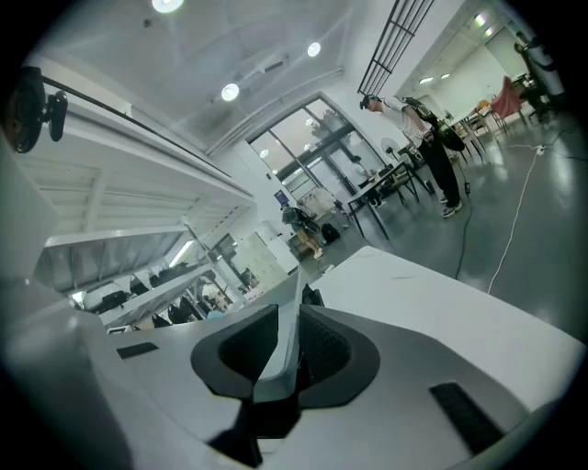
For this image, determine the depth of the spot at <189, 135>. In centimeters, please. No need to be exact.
Estimated at 302 centimeters.

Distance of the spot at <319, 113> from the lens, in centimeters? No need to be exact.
Maybe 420 centimeters.

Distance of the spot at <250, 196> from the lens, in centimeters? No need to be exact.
The spot at <250, 196> sits about 411 centimeters away.

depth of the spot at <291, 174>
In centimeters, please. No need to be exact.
I'd estimate 436 centimeters.

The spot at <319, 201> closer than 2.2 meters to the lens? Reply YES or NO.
NO.

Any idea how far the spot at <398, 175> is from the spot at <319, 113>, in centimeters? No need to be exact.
Estimated: 421 centimeters.

